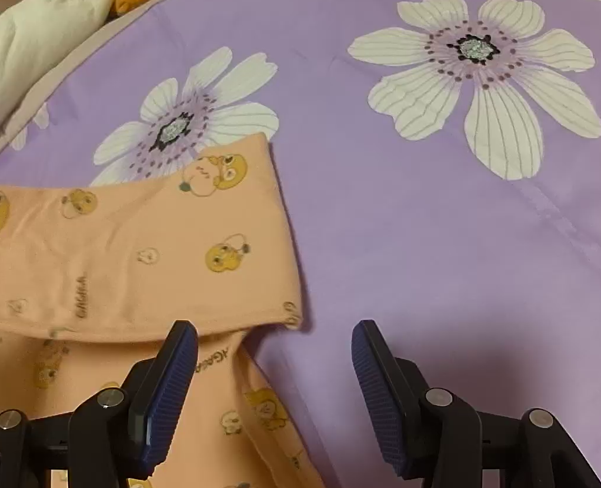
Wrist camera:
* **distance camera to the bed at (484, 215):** 18.1 centimetres
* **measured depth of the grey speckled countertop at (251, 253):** not in view
